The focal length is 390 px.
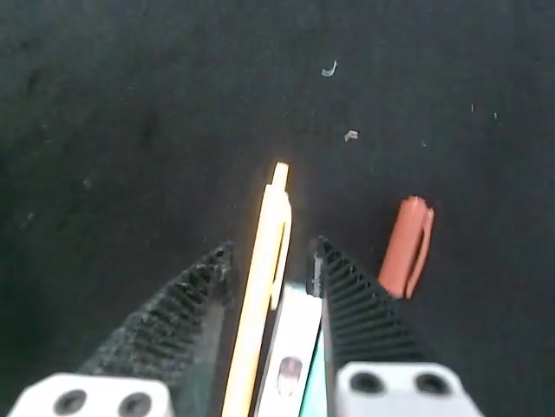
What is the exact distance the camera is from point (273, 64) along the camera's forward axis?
168mm

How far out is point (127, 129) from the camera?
0.538ft

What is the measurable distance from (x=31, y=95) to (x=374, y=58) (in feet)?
0.470

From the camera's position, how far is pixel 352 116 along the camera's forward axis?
0.172 m

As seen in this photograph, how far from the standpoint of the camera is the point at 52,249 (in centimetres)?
16.5

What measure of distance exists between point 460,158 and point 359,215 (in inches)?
2.05

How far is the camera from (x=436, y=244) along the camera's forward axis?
0.178 meters

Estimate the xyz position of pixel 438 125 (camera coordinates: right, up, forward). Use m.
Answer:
(0.073, 0.034, 0.175)

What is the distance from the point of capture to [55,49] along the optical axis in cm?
16.0

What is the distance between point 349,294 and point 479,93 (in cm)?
12.3

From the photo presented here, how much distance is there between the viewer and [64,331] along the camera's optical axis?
6.59 inches

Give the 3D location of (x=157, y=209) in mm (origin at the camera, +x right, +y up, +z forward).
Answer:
(-49, -3, 167)

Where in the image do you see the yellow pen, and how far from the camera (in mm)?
(271,214), 170 mm

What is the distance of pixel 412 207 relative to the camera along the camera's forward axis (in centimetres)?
17.0

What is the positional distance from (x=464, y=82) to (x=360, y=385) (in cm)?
14.8

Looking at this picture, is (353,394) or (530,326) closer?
(353,394)

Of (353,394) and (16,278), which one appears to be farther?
(16,278)
